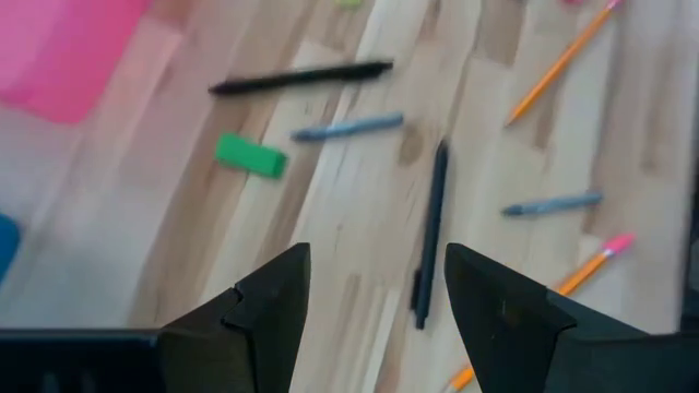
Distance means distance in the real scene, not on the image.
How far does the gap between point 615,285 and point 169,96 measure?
37.9cm

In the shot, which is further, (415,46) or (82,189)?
(415,46)

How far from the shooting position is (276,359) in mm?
71

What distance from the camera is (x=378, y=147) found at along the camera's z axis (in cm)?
27.7

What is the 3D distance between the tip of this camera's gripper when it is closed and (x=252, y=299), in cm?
5.0

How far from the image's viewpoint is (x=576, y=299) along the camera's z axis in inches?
10.89

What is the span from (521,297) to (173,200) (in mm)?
241

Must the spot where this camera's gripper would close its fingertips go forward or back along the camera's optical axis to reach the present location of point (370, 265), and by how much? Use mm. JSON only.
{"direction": "forward", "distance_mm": 150}

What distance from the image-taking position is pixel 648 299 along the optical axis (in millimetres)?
285

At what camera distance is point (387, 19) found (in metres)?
0.30

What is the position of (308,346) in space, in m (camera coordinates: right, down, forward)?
(-0.030, 0.102, 0.244)

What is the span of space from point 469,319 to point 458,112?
0.23 meters

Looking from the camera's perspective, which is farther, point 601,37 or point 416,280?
point 601,37

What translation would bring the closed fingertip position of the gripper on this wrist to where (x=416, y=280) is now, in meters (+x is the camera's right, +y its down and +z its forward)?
(0.038, 0.041, 0.153)

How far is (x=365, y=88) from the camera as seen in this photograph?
28.4 cm

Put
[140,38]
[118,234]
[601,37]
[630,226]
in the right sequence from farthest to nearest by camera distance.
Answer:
1. [601,37]
2. [630,226]
3. [140,38]
4. [118,234]

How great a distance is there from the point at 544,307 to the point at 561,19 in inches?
13.96

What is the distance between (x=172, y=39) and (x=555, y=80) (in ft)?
1.05

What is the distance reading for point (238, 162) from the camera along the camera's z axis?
0.839 ft

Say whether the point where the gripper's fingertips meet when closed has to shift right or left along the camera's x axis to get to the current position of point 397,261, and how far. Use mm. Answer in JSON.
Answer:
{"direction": "right", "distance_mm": 23}

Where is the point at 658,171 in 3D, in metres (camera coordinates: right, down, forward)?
(0.270, -0.024, 0.308)

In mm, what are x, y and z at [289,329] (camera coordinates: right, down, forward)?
(-14, 30, 80)

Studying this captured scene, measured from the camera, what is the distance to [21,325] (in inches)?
8.77

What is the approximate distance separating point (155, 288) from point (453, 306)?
0.706 ft

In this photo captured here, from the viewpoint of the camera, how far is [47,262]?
231 mm

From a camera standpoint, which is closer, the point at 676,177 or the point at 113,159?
the point at 113,159

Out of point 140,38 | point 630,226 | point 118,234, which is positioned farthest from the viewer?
point 630,226
